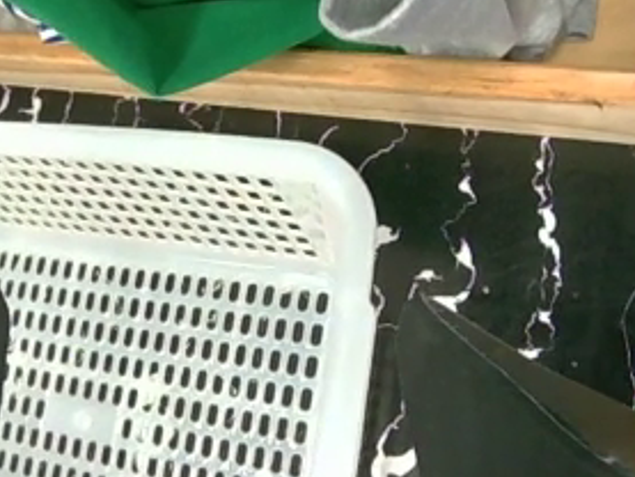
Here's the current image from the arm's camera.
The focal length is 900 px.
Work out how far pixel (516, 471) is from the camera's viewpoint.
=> about 9.7 cm
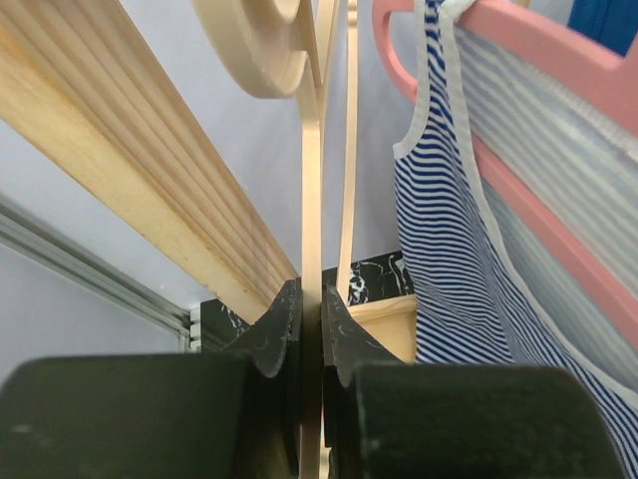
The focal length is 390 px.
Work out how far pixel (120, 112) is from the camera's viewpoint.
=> about 9.3 cm
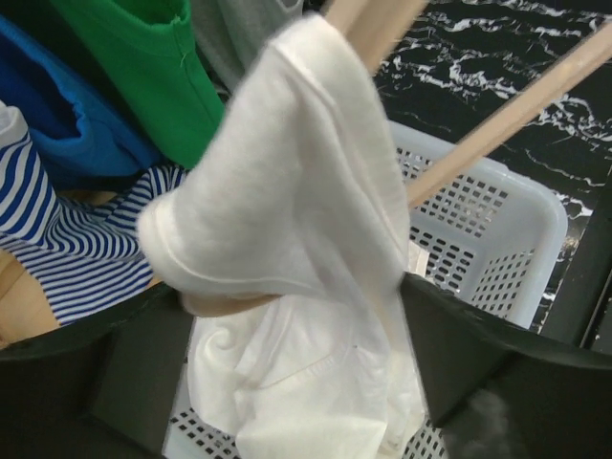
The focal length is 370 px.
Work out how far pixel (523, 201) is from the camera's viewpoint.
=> about 32.1 cm
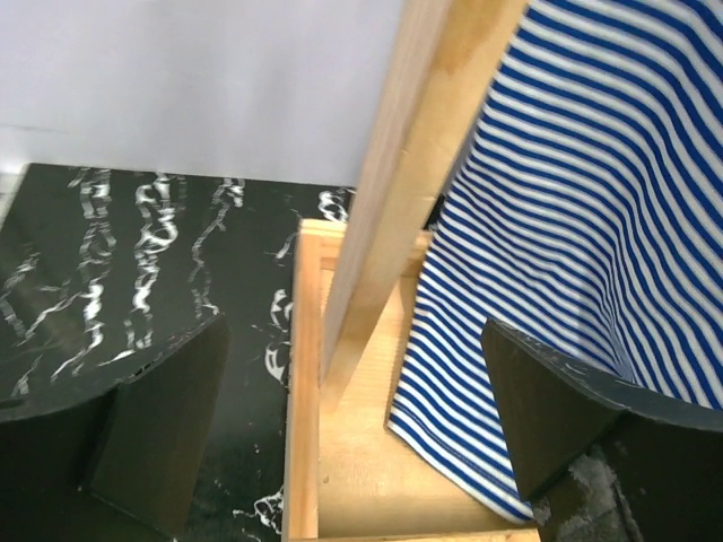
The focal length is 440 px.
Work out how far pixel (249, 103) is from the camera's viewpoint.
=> about 36.5 cm
